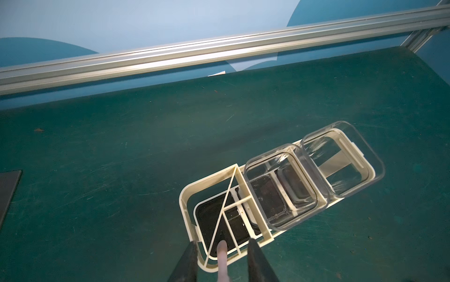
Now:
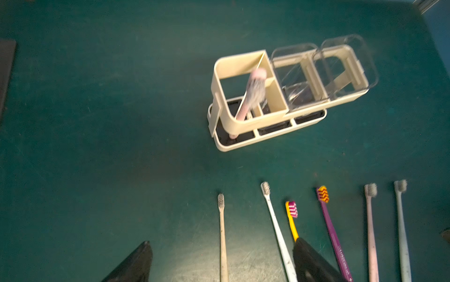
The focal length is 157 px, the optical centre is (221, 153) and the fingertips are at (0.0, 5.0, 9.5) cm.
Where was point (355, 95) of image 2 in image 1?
[361, 185]
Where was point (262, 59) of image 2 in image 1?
[235, 172]
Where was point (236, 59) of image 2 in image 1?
[205, 179]
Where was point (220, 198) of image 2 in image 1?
out of view
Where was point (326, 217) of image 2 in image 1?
out of view
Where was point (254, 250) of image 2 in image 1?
out of view
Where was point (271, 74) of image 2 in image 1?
[247, 192]
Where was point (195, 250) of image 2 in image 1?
out of view
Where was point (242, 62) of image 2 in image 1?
[213, 179]
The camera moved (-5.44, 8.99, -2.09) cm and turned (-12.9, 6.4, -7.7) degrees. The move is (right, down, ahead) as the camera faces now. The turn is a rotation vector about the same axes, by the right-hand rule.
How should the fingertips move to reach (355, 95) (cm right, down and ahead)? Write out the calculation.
Same point in image 1: (361, 185)
Lens distortion: small, but non-square pixels can throw off triangulation
Depth by eye ≈ 22.9 cm
Right of the camera ≈ 19.5 cm
Down from the camera ≈ -7.9 cm
Offset = (right, down, depth) − fingertips = (19.5, -7.9, 22.9) − (0.0, 5.0, 9.5) = (19.5, -12.9, 13.4) cm
If I closed now, would that point be between the fingertips? no
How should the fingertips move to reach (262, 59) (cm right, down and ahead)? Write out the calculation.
Same point in image 1: (235, 172)
Lens distortion: small, but non-square pixels can throw off triangulation
Depth by eye ≈ 19.6 cm
Right of the camera ≈ 5.1 cm
Down from the camera ≈ -11.0 cm
Offset = (right, down, depth) − fingertips = (5.1, -11.0, 19.6) − (0.0, 5.0, 9.5) = (5.1, -16.0, 10.1) cm
If I closed now, would that point be between the fingertips? no
